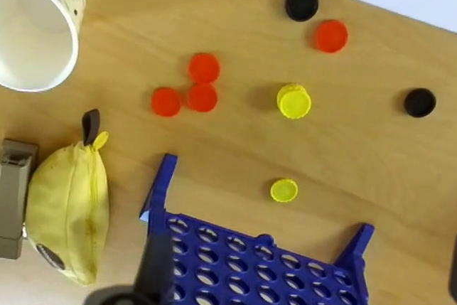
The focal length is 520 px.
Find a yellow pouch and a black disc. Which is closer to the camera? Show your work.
Yellow pouch: at (67, 207), depth ≈ 58.3 cm
Black disc: at (301, 0), depth ≈ 48.8 cm
Depths: 48.8 < 58.3
Closer: black disc
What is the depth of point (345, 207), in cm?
64.0
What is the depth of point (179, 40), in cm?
51.9
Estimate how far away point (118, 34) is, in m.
0.516
